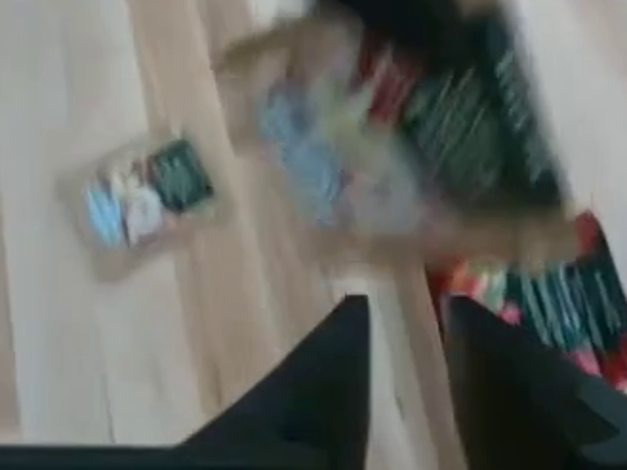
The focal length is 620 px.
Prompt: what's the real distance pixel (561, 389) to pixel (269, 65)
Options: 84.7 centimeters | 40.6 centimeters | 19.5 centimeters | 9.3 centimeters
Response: 9.3 centimeters

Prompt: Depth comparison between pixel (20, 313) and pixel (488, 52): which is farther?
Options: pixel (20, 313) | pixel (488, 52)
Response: pixel (20, 313)

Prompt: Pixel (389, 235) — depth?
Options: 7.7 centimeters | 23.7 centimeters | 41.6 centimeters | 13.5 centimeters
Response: 13.5 centimeters

